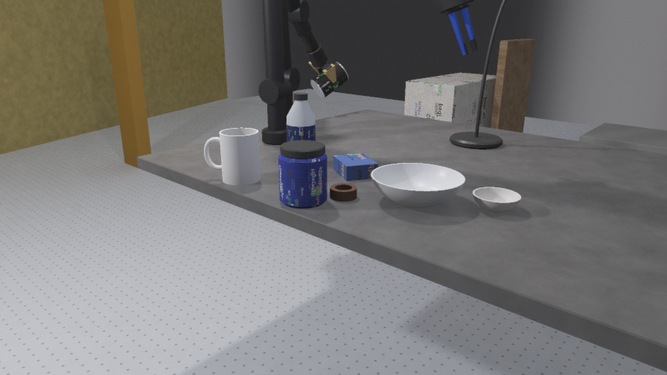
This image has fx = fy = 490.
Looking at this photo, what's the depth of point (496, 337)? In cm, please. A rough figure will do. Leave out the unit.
158
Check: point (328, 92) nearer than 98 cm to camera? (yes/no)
no
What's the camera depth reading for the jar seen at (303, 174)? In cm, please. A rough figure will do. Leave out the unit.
83
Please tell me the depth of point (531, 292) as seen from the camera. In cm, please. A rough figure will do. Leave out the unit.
60
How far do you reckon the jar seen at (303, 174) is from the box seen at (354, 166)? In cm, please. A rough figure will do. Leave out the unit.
19
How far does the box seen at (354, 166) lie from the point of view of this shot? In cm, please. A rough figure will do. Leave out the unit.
100
